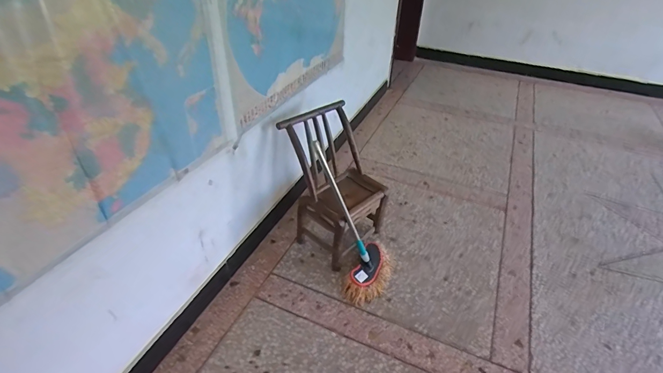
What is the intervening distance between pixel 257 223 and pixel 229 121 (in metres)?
0.55

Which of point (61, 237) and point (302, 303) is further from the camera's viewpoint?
point (302, 303)

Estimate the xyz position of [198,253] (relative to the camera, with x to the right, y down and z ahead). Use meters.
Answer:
(-0.515, 0.261, 1.379)

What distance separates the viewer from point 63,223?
35.50 inches

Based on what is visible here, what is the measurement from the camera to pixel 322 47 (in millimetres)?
1956

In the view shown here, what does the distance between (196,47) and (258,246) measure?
1.03 m

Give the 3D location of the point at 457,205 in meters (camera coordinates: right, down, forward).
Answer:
(0.748, 0.113, 2.105)

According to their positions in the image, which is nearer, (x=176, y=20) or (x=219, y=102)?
(x=176, y=20)

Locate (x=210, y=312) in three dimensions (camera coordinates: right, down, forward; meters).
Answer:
(-0.527, 0.548, 1.542)

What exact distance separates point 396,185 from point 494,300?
89.6 cm

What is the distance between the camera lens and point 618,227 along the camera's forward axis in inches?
79.37

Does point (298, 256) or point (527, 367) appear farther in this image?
point (298, 256)

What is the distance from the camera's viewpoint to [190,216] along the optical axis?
1.29 metres

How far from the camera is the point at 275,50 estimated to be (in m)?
1.52

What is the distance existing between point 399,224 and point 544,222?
0.82m

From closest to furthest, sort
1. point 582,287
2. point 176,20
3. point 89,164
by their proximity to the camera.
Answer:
1. point 89,164
2. point 176,20
3. point 582,287

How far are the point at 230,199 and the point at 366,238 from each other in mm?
706

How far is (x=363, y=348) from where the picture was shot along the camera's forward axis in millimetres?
1398

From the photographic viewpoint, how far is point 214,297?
5.193ft

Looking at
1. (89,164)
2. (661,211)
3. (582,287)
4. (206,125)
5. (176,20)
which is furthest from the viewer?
(661,211)

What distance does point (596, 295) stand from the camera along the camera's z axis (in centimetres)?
164.7

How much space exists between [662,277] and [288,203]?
6.239 ft

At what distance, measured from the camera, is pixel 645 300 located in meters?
1.64
